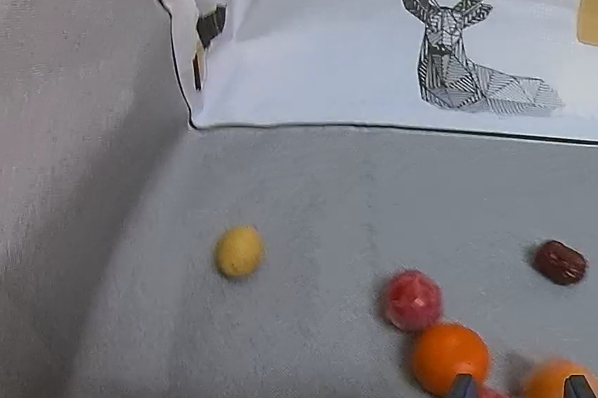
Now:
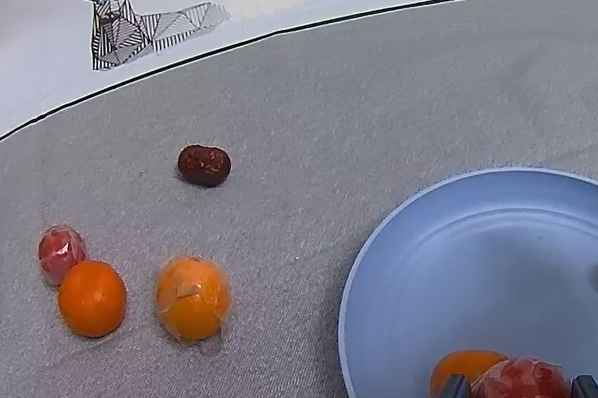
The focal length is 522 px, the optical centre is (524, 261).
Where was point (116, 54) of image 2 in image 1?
[448, 93]
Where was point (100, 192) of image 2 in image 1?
[443, 243]
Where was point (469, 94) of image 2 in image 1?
out of view
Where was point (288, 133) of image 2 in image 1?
out of view
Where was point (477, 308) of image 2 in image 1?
out of view
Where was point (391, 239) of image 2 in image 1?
out of view
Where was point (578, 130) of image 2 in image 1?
out of view
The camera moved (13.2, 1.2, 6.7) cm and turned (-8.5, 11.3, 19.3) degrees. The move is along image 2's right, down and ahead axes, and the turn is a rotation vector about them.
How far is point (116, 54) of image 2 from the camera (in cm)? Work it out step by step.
Same point in image 1: (448, 93)
Lens distortion: too large to triangulate
Estimated depth ~ 29.0 cm
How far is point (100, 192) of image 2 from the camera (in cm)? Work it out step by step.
Same point in image 1: (443, 243)
Lens distortion: too large to triangulate
Estimated depth ~ 22.9 cm
